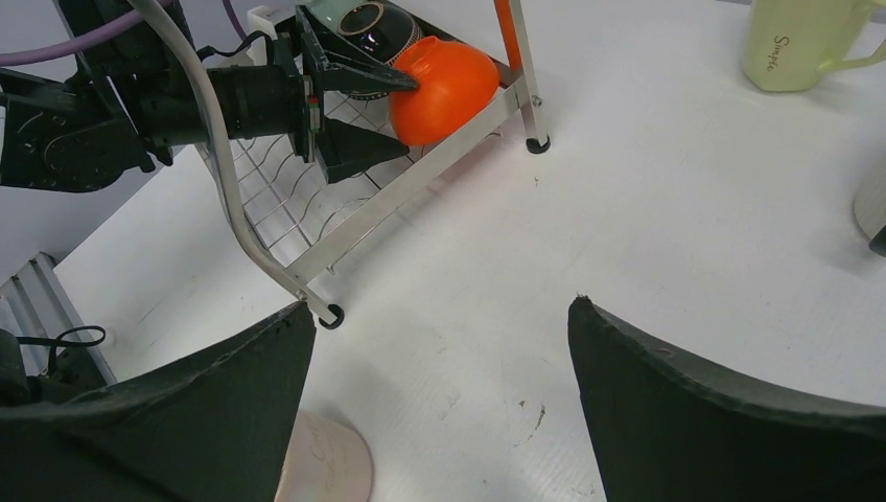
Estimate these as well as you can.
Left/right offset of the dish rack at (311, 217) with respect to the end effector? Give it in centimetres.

Left: 14.3cm

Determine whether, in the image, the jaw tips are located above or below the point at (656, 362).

Above

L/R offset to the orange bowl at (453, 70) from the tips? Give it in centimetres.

Right: 1.0cm

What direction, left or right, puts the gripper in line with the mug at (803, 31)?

Right

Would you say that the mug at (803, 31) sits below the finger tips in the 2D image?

No

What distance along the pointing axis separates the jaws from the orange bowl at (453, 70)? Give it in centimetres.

Approximately 28.3cm

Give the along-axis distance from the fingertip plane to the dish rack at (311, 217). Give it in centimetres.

Approximately 26.5cm

